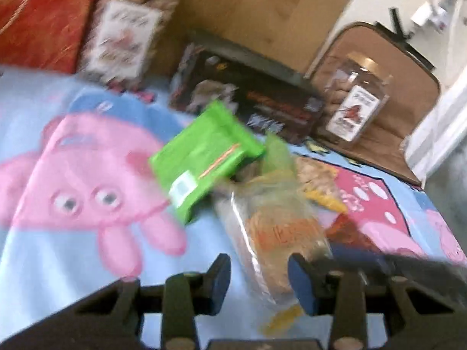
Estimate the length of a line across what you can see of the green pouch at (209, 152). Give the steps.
Real size ≈ 7.7 cm
Opposite edges: (166, 192), (241, 124)
Size in the image = √((241 - 166)² + (192 - 124)²) = 101 px
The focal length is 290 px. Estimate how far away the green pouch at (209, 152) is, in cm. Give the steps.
Depth = focal length × real size / size in the image = 290 × 7.7 / 101 = 22.1 cm
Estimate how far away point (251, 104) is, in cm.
34.1
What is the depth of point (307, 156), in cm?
40.1
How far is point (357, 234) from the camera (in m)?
0.299
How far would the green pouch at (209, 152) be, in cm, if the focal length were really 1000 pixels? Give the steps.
Depth = focal length × real size / size in the image = 1000 × 7.7 / 101 = 76.2 cm
